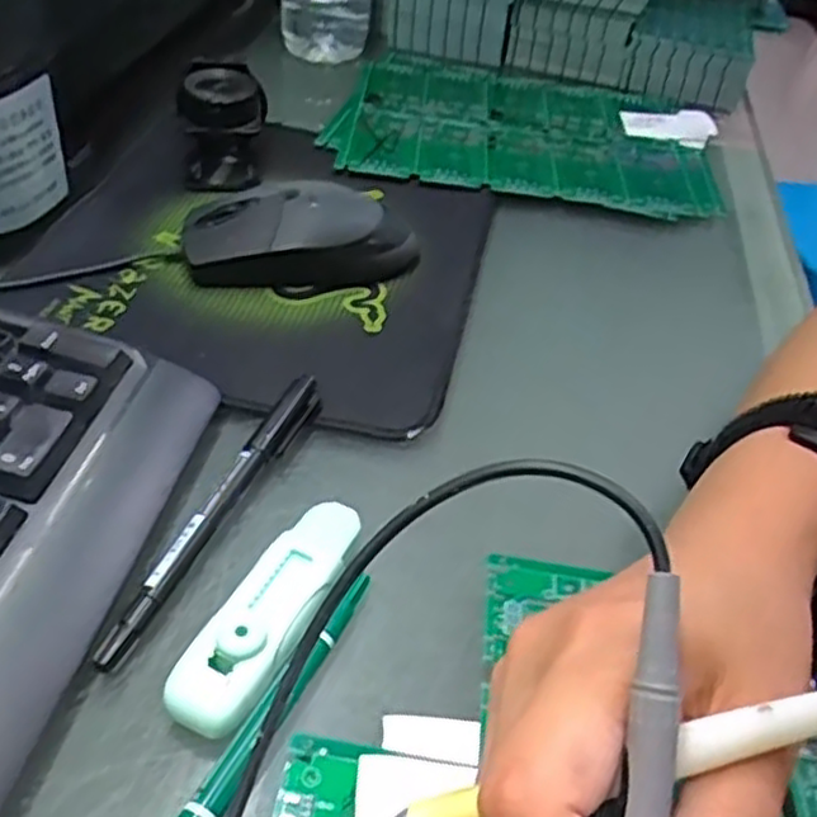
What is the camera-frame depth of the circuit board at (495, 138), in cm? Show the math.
Edge pixels: (315, 140), (722, 201)
Physical size across the view ≈ 27.0 cm
Size in pixels = √((722 − 315)² + (201 − 140)²) = 412 px
Focal length ≈ 850 px
Depth = focal length × physical size ÷ size in pixels = 850 × 27.0 ÷ 412 = 55.7 cm
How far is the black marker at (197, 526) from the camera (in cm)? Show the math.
Edge pixels: (316, 381), (94, 667)
Physical size across the view ≈ 12.9 cm
Size in pixels = √((316 − 94)² + (667 − 381)²) = 362 px
Depth = focal length × physical size ÷ size in pixels = 850 × 12.9 ÷ 362 = 30.3 cm
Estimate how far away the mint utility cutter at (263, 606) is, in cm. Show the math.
Edge pixels: (343, 503), (183, 727)
Physical size across the view ≈ 8.7 cm
Size in pixels = √((343 − 183)² + (727 − 503)²) = 275 px
Depth = focal length × physical size ÷ size in pixels = 850 × 8.7 ÷ 275 = 26.9 cm
